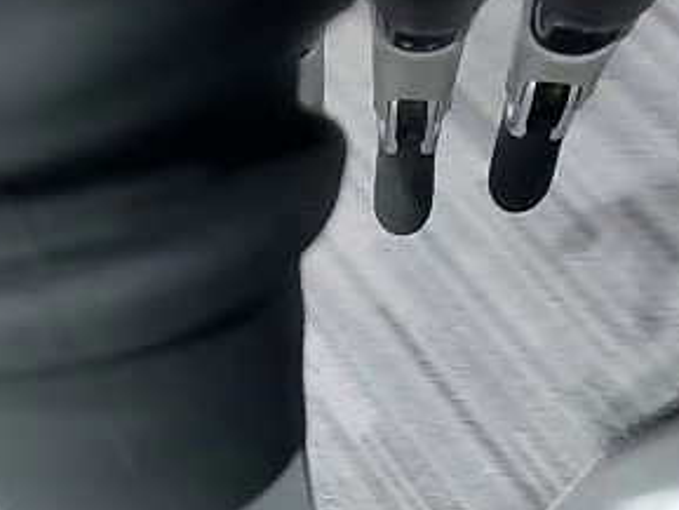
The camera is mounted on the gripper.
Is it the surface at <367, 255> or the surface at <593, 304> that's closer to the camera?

It's the surface at <593, 304>.

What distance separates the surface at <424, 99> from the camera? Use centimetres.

14.5 cm, roughly.

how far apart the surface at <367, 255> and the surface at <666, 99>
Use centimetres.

Estimated: 24.9 cm.

